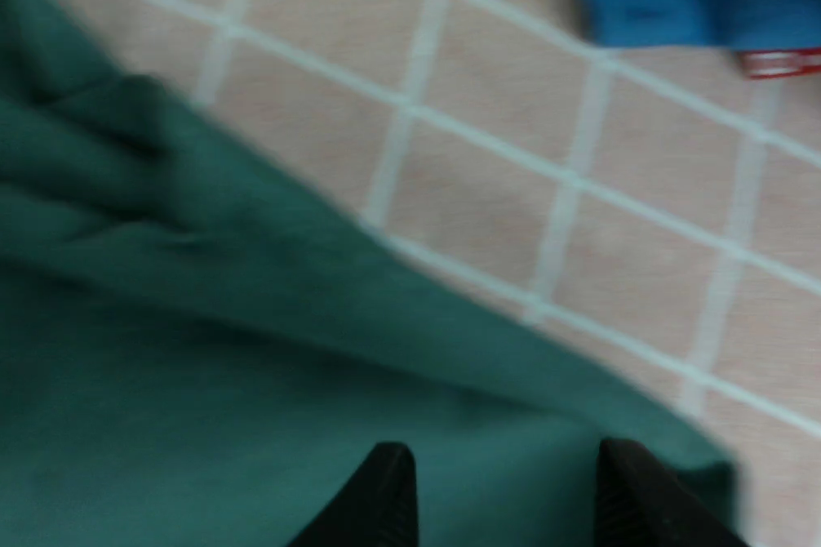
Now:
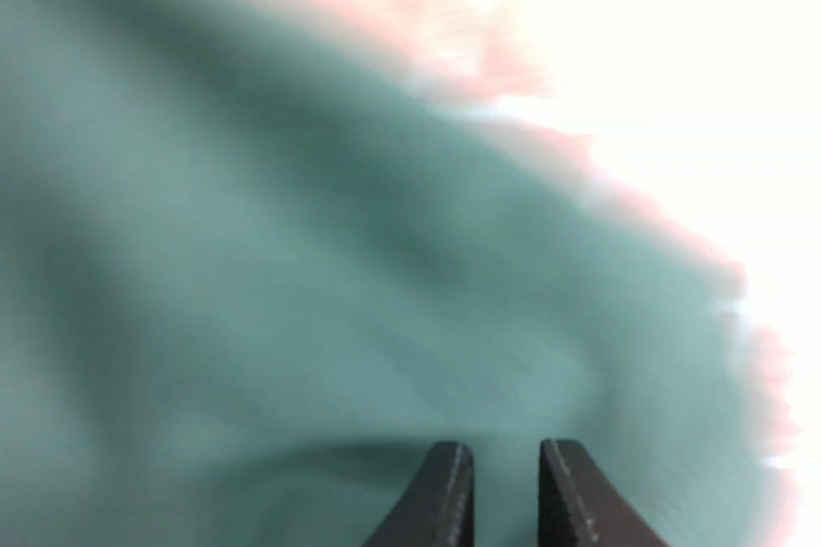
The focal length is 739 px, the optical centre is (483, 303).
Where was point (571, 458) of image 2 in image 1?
on the gripper
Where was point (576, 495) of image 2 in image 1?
on the gripper
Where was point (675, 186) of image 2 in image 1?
out of view
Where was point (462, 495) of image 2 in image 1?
on the gripper
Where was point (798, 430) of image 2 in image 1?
out of view
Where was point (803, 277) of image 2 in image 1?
out of view
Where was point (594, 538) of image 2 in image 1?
on the gripper
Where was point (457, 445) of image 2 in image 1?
on the gripper
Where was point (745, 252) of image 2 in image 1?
out of view
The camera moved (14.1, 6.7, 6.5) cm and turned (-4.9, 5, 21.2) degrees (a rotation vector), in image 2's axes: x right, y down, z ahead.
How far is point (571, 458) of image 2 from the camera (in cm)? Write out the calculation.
Same point in image 1: it moves with the camera, so can't triangulate
Estimated depth ~ 10.7 cm
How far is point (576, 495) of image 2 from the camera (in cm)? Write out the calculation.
Same point in image 1: it moves with the camera, so can't triangulate
Estimated depth ~ 9.4 cm
